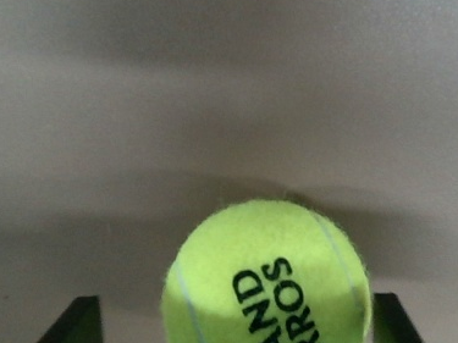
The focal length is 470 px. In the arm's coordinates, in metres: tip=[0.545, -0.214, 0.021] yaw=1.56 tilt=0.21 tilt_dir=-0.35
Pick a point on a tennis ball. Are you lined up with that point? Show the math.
Tennis ball: pixel (268, 299)
Where the gripper would land: (237, 311)
Gap right in the picture ≈ 0.013 m
Gap up in the picture ≈ 0.026 m
Picture right, in the arm's axes = (cos(yaw), sin(yaw)) = (cos(1.56), sin(1.56)) = (0.011, 1.000)
Picture up, in the arm's axes = (-sin(yaw), cos(yaw)) = (-1.000, 0.011)
Move = gap right × picture right + gap up × picture up = 0.013 × (0.011, 1.000) + 0.026 × (-1.000, 0.011) = (-0.026, 0.013) m
Target = tip + move = (0.545, -0.214) + (-0.026, 0.013) = (0.519, -0.201) m
Distance to move = √((-0.026)² + 0.013²) = 0.029 m
Lined up (within 0.02 m)? 0.029 ≥ 0.02, so no
